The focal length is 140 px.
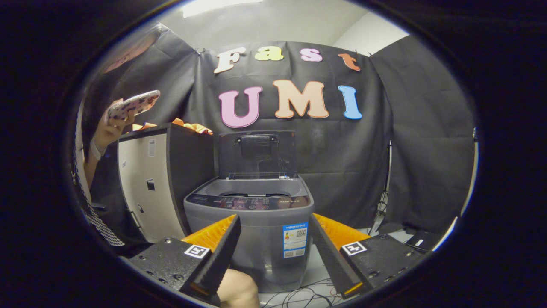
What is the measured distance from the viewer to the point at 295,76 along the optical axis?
0.80 metres

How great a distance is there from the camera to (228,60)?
32.46 inches

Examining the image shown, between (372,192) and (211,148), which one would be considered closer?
(211,148)

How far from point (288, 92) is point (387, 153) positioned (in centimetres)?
90.5

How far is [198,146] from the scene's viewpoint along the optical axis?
0.47 metres

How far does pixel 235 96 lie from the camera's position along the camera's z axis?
810mm

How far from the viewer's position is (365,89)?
80.6 centimetres

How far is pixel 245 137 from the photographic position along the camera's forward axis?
0.57 metres

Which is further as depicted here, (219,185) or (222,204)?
(219,185)

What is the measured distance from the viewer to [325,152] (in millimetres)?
826

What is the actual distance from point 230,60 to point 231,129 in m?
0.72

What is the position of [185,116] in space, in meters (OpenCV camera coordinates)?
(-0.698, -0.373, 0.848)

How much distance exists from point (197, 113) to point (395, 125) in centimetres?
149.5

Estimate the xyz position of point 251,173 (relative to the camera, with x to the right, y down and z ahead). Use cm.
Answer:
(-11.5, 6.6, 59.3)

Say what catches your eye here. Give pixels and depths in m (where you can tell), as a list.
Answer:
- grey top-loading washing machine (252, 222): 0.290 m
- stand leg (380, 205): 0.900 m
- tall cabinet (160, 184): 0.290 m
- phone (133, 104)

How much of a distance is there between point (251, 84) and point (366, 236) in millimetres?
1011

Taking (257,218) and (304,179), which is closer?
(257,218)

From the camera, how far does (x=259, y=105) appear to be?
809 millimetres
